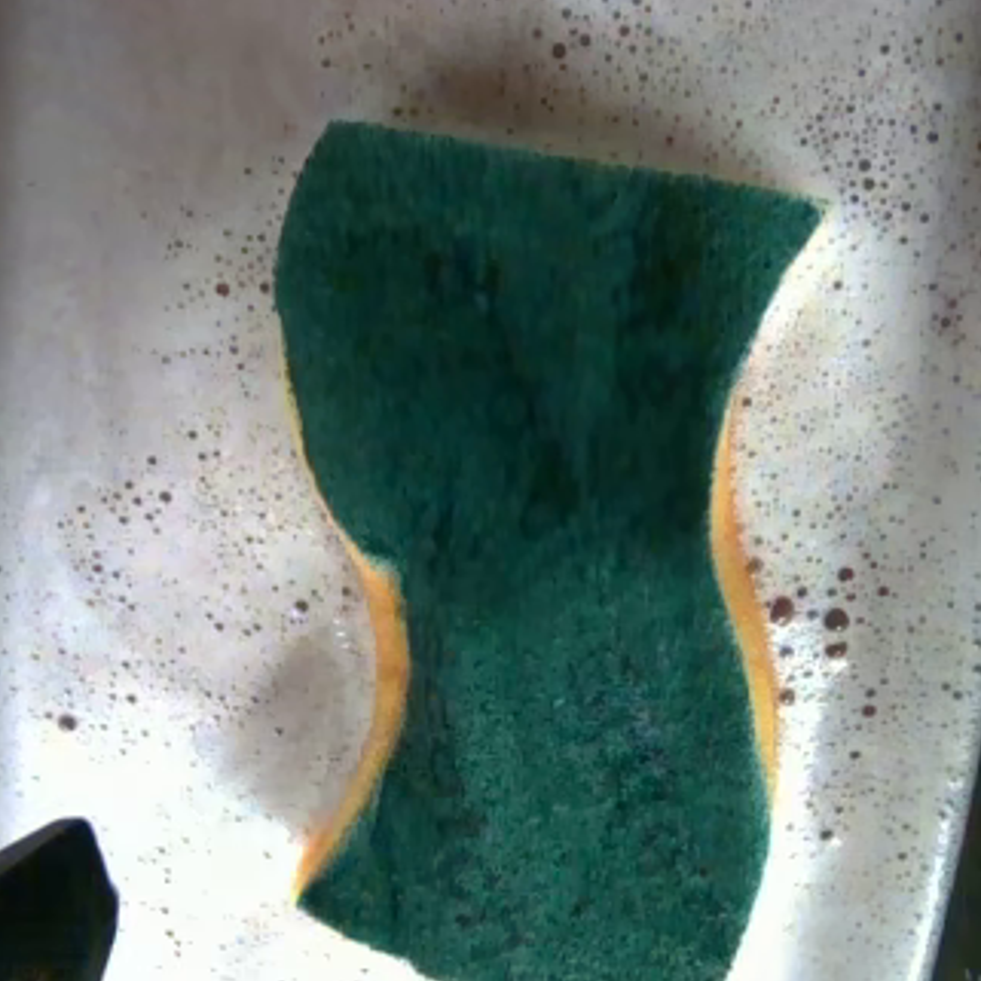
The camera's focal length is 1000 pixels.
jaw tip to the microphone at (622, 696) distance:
No microphone in view
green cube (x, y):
Green cube not visible
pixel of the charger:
Not in frame
